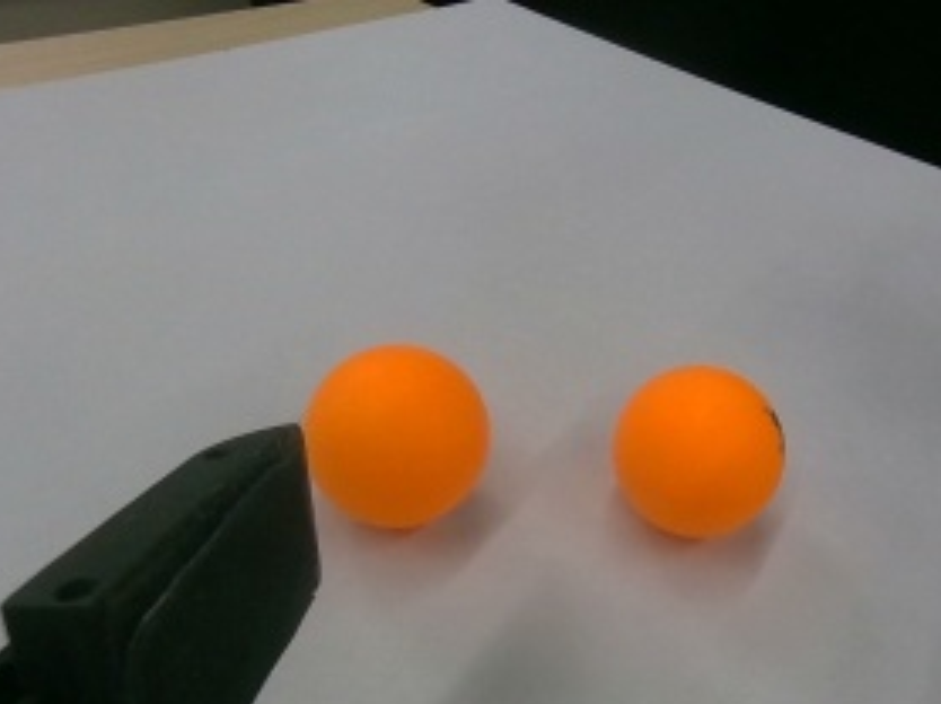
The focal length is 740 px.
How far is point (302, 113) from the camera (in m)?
0.313
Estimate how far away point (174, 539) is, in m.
0.063
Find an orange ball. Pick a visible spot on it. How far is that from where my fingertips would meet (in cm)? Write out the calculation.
Where the fingertips would meet: at (646, 448), depth: about 11.2 cm
Orange ball: at (397, 418), depth: about 14.7 cm
Ahead = object depth - fingertip depth = 14.7 - 11.2 = 3.5 cm
Right of the fingertips: about -4.6 cm
Down from the fingertips: about -0.4 cm
Total distance = sqrt(ahead^2 + right^2 + down^2) = sqrt(3.5^2 + (-4.6)^2 + (-0.4)^2) = 5.8 cm
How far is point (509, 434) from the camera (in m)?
0.196
